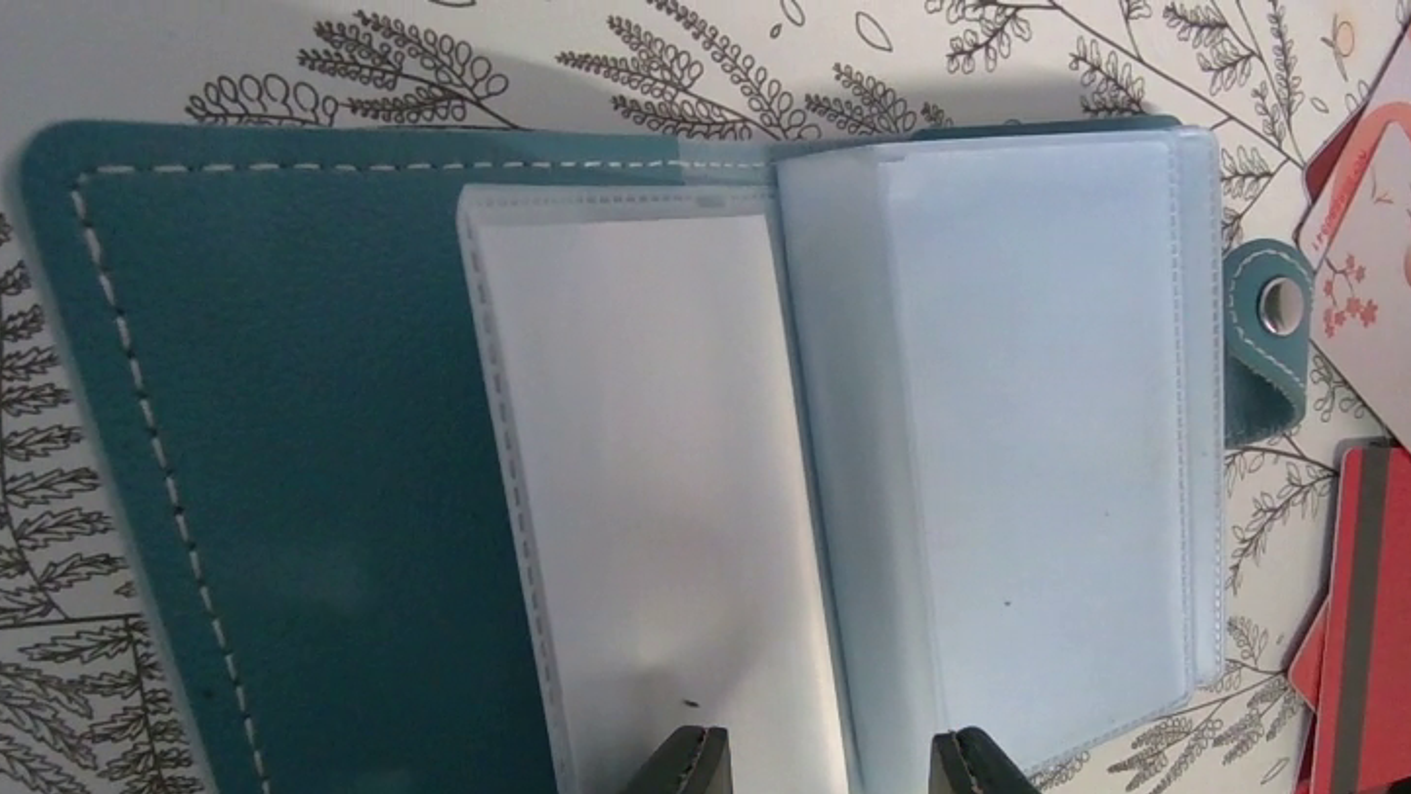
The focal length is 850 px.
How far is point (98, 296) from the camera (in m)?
0.081
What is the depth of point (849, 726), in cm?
12.9
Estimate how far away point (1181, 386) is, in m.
0.136
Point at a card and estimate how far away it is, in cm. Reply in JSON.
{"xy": [1398, 542], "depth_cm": 20.4}
